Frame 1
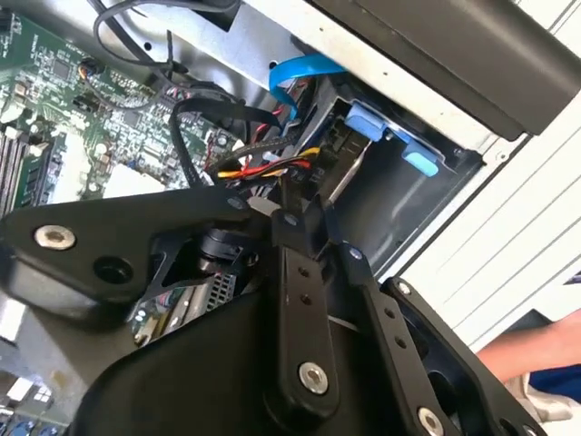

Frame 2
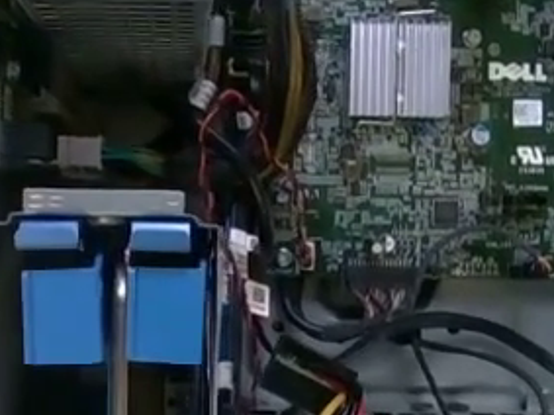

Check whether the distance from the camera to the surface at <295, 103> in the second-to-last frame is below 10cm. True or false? false
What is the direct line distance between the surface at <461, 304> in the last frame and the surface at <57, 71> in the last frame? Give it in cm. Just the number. 21.6
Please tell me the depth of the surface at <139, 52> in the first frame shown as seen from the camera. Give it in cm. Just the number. 27.0
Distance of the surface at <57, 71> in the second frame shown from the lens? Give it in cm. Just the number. 25.8
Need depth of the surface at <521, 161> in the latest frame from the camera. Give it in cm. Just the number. 36.7
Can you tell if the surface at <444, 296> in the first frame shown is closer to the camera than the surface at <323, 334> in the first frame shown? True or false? false
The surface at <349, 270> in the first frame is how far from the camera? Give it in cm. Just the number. 11.0
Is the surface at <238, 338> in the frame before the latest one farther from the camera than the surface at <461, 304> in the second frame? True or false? false
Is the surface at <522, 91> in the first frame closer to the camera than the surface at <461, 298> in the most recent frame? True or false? true
